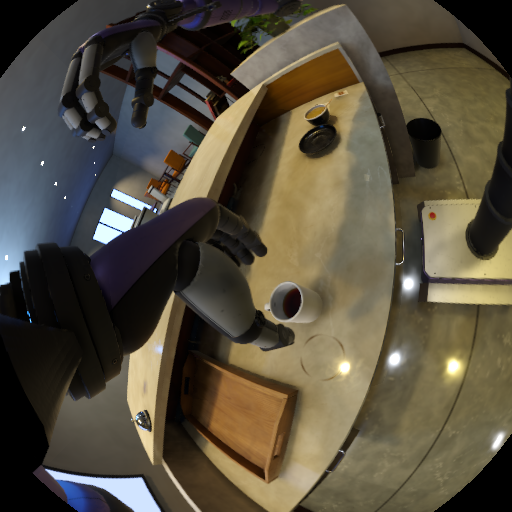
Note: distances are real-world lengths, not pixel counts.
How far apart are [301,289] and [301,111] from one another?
86.7 centimetres

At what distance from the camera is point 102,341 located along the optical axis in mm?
58

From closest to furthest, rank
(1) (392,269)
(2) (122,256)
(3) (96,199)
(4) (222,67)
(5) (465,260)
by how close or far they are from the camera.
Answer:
(2) (122,256) → (1) (392,269) → (5) (465,260) → (4) (222,67) → (3) (96,199)

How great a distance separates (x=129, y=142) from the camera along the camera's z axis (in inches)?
192.79

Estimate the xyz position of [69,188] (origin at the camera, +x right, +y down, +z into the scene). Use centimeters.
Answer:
(-487.3, -176.4, 292.8)

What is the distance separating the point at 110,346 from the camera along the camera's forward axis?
0.203ft

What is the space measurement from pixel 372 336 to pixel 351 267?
0.504 feet

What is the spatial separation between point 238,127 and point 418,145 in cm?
114.4

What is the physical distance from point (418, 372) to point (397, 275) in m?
0.595

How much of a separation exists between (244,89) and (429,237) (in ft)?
4.949

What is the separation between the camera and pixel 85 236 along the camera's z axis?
5225mm

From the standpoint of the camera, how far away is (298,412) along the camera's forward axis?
32.0 cm

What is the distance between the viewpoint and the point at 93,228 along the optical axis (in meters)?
5.458

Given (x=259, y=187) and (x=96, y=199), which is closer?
(x=259, y=187)

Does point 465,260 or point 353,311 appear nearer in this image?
point 353,311

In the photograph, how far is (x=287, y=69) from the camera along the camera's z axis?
54.2 centimetres

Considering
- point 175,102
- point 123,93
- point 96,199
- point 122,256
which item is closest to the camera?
point 122,256

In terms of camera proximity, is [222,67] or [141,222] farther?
[141,222]

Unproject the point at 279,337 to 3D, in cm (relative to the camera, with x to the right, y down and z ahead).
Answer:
(2.6, 9.0, 19.3)

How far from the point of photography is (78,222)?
496.5cm

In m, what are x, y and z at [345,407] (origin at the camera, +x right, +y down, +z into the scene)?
(0.180, 0.305, 0.260)

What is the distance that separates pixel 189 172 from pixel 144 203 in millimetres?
7874

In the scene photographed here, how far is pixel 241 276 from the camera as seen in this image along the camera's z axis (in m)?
0.146
